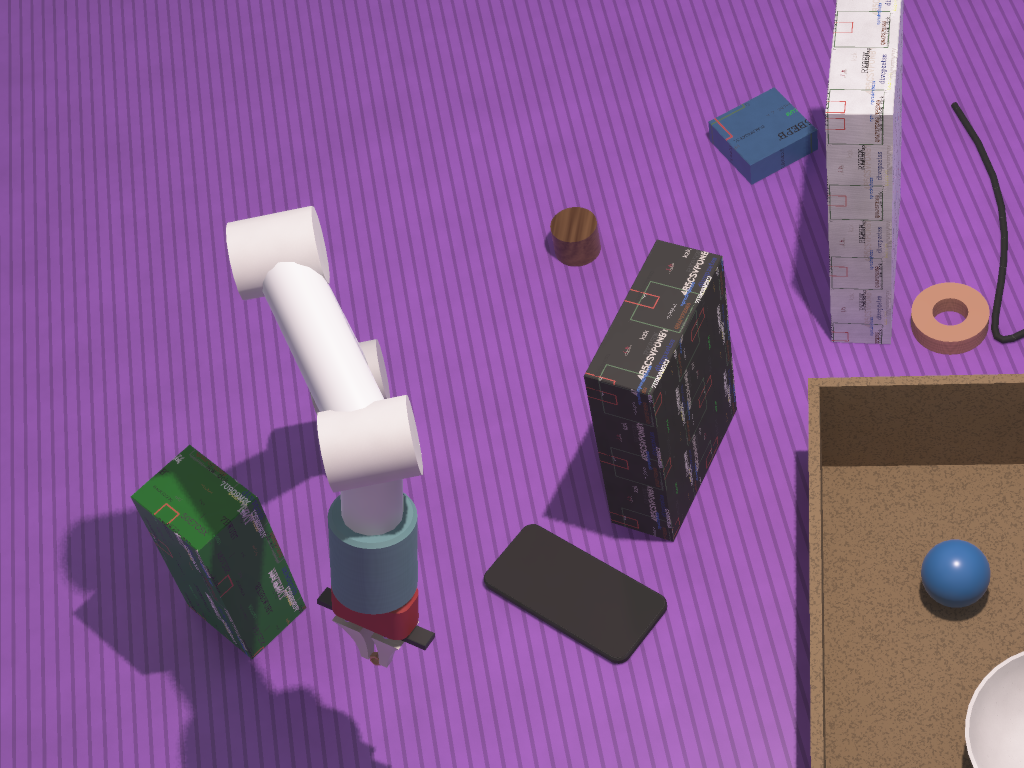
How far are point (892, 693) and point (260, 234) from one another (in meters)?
0.630

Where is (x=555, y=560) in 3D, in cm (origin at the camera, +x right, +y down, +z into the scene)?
(3.8, 15.3, 171.1)

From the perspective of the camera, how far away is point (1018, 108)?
1963 mm

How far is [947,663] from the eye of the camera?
1.603m

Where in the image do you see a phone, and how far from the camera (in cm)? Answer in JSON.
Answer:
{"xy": [576, 593], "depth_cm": 168.8}

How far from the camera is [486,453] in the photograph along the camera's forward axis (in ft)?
5.910

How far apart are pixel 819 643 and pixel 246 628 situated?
490mm

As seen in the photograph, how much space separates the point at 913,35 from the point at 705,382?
57.5 cm

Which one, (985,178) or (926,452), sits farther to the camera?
(985,178)

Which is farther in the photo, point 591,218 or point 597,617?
point 591,218

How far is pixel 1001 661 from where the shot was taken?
1.598 m

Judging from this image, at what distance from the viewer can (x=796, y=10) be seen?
209.3 cm

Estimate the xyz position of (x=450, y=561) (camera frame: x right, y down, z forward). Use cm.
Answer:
(-5.4, 15.6, 173.6)

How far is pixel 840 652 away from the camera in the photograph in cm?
162.3

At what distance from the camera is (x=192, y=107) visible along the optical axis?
2.138 meters

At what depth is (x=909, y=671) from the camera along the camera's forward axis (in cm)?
160.4

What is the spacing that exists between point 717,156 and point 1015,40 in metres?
0.334
